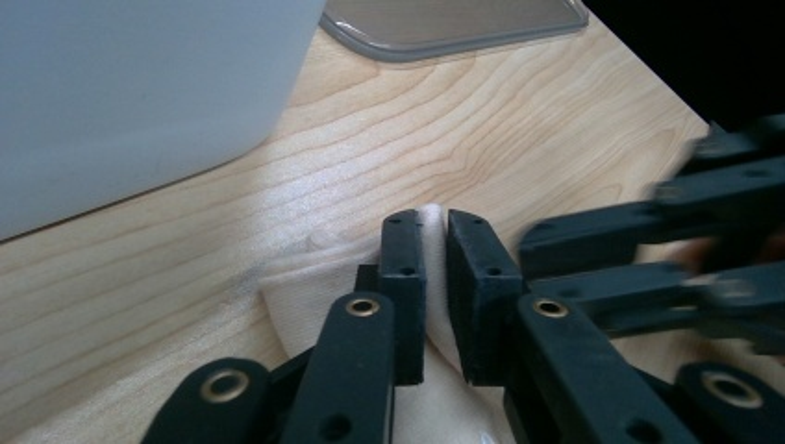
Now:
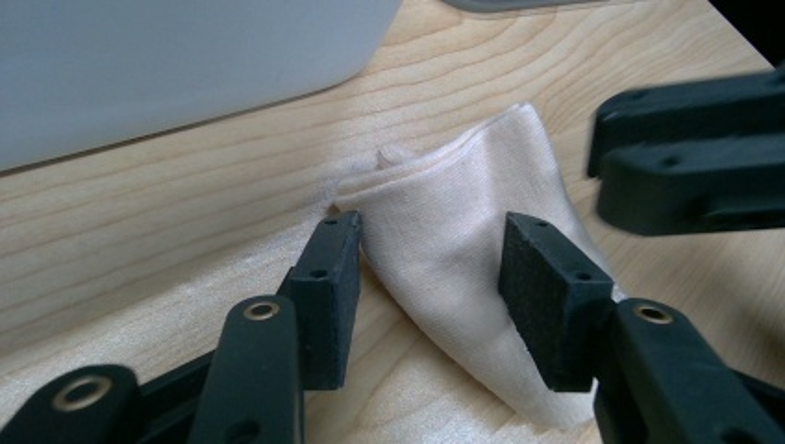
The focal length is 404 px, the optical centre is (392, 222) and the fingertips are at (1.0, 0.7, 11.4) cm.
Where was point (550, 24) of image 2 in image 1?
[470, 70]
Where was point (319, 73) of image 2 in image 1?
[209, 151]
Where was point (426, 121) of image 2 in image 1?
[341, 185]
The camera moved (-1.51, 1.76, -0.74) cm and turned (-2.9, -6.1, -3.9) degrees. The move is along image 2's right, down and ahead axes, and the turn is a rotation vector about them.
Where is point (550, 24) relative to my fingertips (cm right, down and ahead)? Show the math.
Same point in image 1: (470, 70)
Lens distortion: small
With the camera's turn undone = (470, 70) rotated by (2.9, 6.1, 3.9) degrees = (529, 49)
Shift in y = 49 - 24 = 25 px
Pixels from centre = 49 - 222 = -173 px
Depth = (focal length · move down - pixels from centre · move ahead) / shift = (404 · 1.76 - (-173) · (-0.74)) / 25 = (711.04 - 128.02) / 25 = 583.02 / 25 = 23.3 cm
Right of the camera = (x - centre x) · depth / focal length = (550 - 392) · 23.3 / 404 = 9.1 cm
Down from the camera = (y - centre y) · depth / focal length = (24 - 222) · 23.3 / 404 = -11.4 cm
From the fingertips = (right, down, depth) - fingertips = (9.1, -11.4, 23.3) - (1.0, 0.7, 11.4) = (8.1, -12.1, 11.9) cm
Would the fingertips close on that exact spot? no
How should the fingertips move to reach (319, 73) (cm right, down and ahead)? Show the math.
Same point in image 1: (209, 151)
Lens distortion: small
With the camera's turn undone = (209, 151) rotated by (2.9, 6.1, 3.9) degrees = (263, 122)
Shift in x = 263 - 319 = -56 px
Pixels from centre = 263 - 392 = -129 px
Depth = (focal length · move right - pixels from centre · move ahead) / shift = (404 · (-1.51) - (-129) · (-0.74)) / (-56) = (-610.04 - 95.46) / (-56) = -705.5 / (-56) = 12.6 cm
Right of the camera = (x - centre x) · depth / focal length = (319 - 392) · 12.6 / 404 = -2.3 cm
Down from the camera = (y - centre y) · depth / focal length = (73 - 222) · 12.6 / 404 = -4.6 cm
From the fingertips = (right, down, depth) - fingertips = (-2.3, -4.6, 12.6) - (1.0, 0.7, 11.4) = (-3.3, -5.3, 1.2) cm
Would the fingertips close on that exact spot? no
